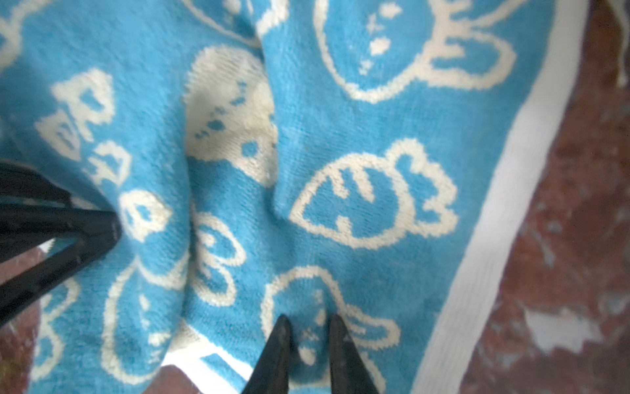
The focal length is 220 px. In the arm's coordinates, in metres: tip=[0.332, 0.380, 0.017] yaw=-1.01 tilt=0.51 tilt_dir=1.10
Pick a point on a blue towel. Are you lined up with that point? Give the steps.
Blue towel: at (289, 140)
Going straight down, the gripper lands at: (304, 325)
Gap right in the image ≈ -0.002 m
Gap up in the image ≈ 0.071 m
Image right, in the arm's axes = (cos(yaw), sin(yaw)) = (cos(-1.01), sin(-1.01)) = (0.532, -0.847)
Image up, in the arm's axes = (-sin(yaw), cos(yaw)) = (0.847, 0.532)
Move = gap right · image right + gap up · image up = -0.002 · (0.532, -0.847) + 0.071 · (0.847, 0.532) = (0.059, 0.039) m
Target = tip + move = (0.332, 0.380) + (0.059, 0.039) = (0.391, 0.419) m
Distance to move = √(0.059² + 0.039²) = 0.071 m
Lined up (within 0.02 m)? 0.071 ≥ 0.02, so no
